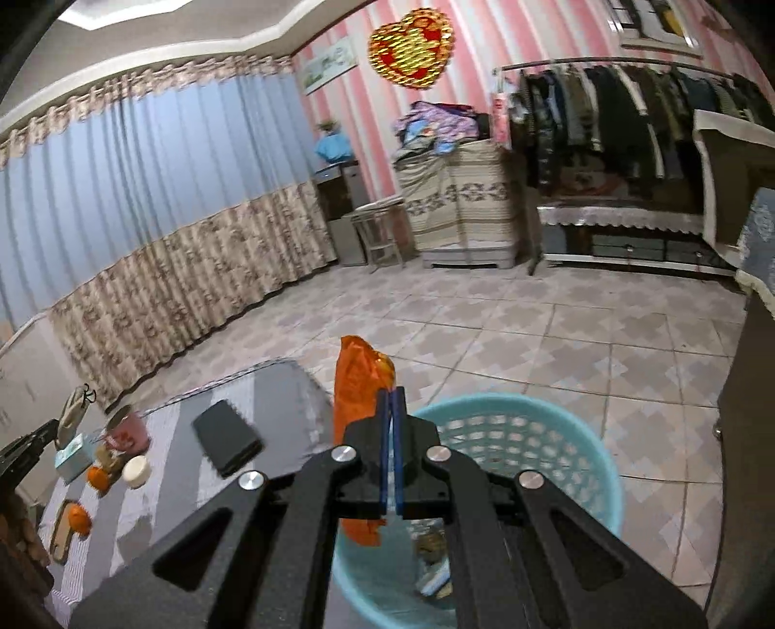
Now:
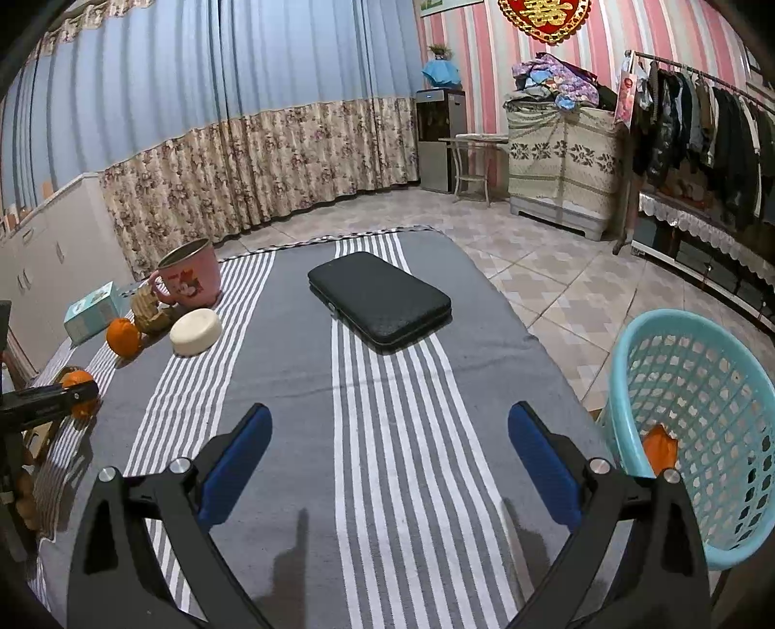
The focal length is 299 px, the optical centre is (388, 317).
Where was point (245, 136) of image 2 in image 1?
[168, 256]
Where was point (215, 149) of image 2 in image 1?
[144, 274]
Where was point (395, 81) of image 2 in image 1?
[294, 167]
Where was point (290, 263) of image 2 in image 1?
[188, 411]
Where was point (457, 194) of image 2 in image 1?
[374, 263]
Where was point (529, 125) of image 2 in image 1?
[417, 179]
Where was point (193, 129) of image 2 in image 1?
[121, 258]
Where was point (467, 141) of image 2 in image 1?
[368, 212]
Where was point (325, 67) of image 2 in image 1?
[226, 171]
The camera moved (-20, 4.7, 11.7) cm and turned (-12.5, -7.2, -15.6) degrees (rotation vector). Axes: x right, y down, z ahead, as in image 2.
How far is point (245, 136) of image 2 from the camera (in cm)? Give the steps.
Match in image 1: (168, 256)
Lens distortion: too large to triangulate
Depth by eye ≈ 178.2 cm
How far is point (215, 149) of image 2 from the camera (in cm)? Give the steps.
Match in image 1: (144, 274)
Lens distortion: too large to triangulate
Depth by eye ≈ 167.3 cm
